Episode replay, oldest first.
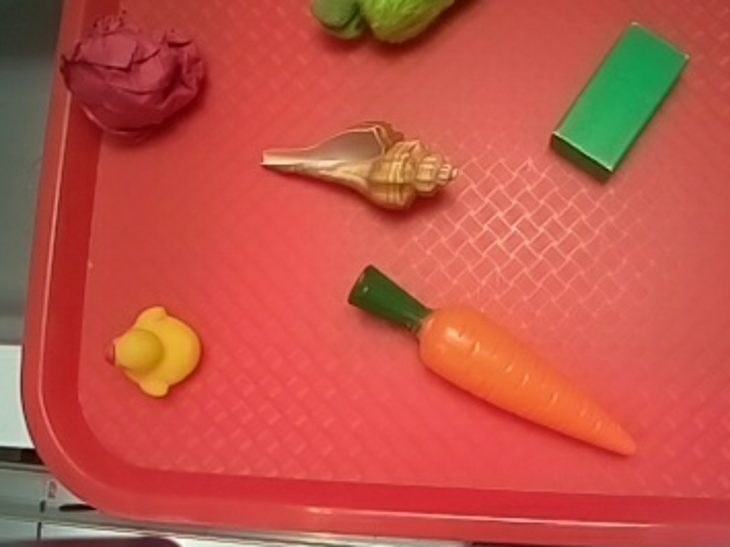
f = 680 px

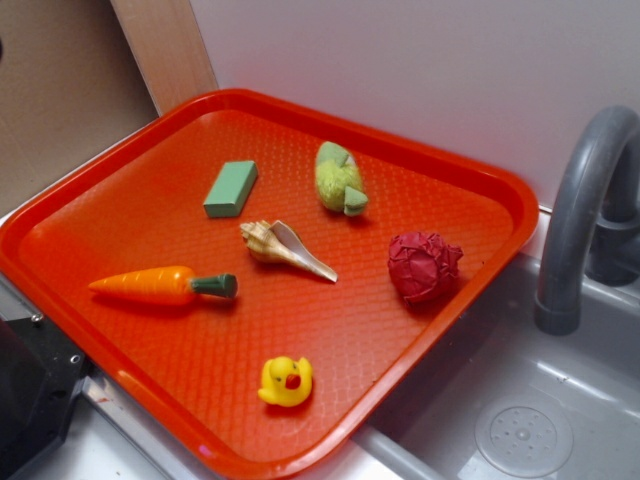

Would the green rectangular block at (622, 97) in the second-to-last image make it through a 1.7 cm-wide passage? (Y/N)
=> N
